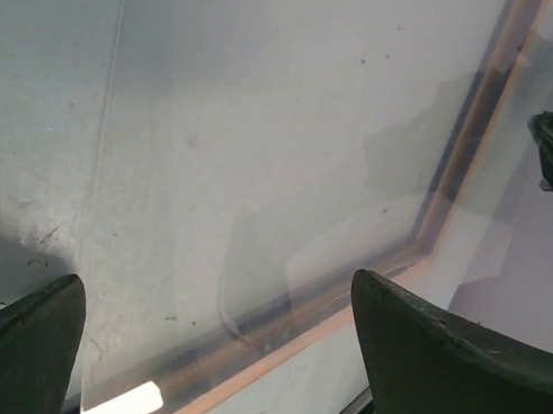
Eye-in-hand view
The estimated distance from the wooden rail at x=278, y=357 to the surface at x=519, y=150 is forty-six centimetres.
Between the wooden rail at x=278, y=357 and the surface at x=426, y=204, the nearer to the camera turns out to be the wooden rail at x=278, y=357.
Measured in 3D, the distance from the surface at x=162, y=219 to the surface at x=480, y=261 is sixty-five centimetres.
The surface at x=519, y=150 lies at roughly fifty-nine centimetres from the camera.
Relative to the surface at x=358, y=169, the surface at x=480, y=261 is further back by forty-five centimetres.
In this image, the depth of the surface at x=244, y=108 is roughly seventeen centimetres.
